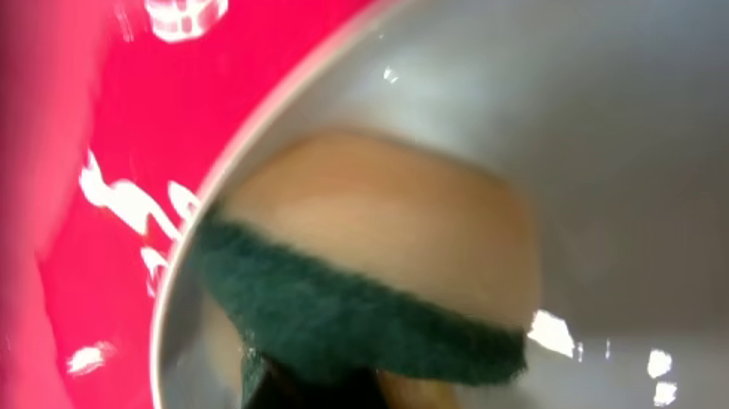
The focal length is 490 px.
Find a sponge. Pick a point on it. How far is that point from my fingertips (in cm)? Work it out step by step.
Where the fingertips would meet: at (316, 374), depth ≈ 9.5 cm
Sponge: at (365, 253), depth ≈ 8.4 cm
Ahead = object depth − fingertip depth = 8.4 − 9.5 = -1.1 cm
Right of the fingertips ≈ 0.9 cm
Down from the fingertips ≈ -2.5 cm
Straight-line distance = √(ahead² + right² + down²) = √((-1.1)² + 0.9² + (-2.5)²) = 2.9 cm
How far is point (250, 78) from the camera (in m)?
0.080
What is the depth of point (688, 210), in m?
0.083
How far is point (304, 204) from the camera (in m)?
0.084
